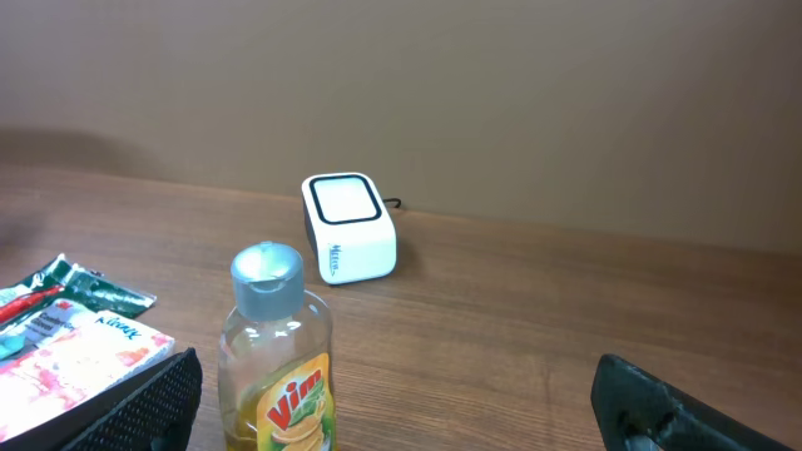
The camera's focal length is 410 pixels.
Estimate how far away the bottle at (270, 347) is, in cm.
19.6
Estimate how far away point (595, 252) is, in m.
0.55
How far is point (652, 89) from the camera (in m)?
0.51
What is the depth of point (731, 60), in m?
0.48
